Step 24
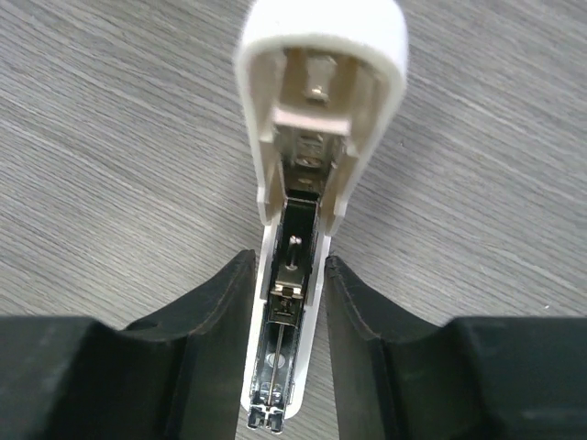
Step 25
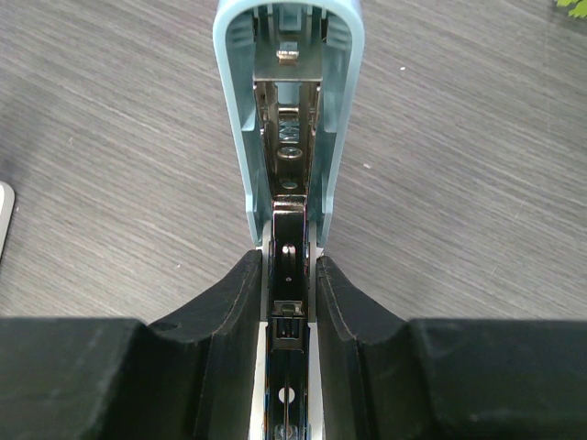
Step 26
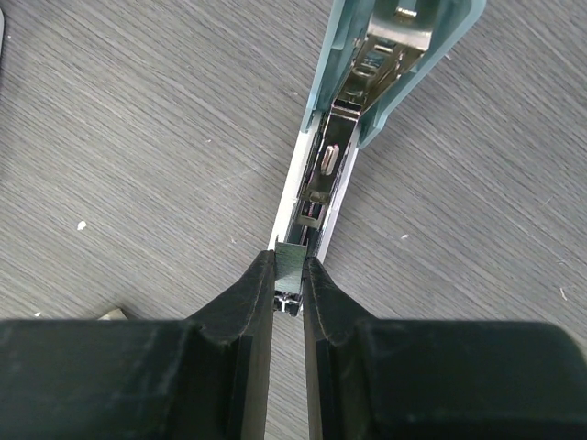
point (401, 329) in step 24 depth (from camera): 7 cm
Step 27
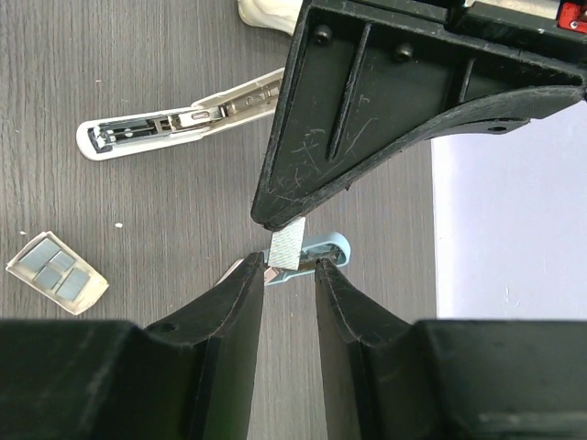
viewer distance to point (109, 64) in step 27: 28 cm
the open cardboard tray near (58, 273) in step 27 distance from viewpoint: 25 cm
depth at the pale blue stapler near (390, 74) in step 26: 10 cm
